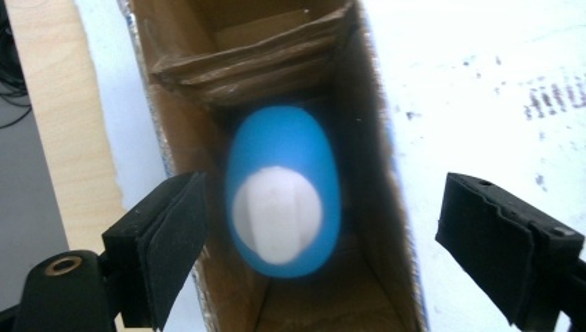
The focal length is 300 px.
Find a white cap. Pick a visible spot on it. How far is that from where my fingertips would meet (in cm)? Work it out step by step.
Where the fingertips would meet: pixel (318, 186), depth ≈ 11.4 cm
White cap: pixel (277, 213), depth ≈ 10.2 cm
Ahead = object depth - fingertip depth = 10.2 - 11.4 = -1.2 cm
Right of the fingertips ≈ -1.5 cm
Down from the fingertips ≈ 0.9 cm
Straight-line distance = sqrt(ahead^2 + right^2 + down^2) = sqrt((-1.2)^2 + (-1.5)^2 + 0.9^2) = 2.1 cm
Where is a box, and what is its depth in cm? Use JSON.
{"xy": [237, 57], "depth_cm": 15.5}
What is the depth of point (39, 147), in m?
1.01
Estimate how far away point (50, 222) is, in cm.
100.5
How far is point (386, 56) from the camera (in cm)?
29.9
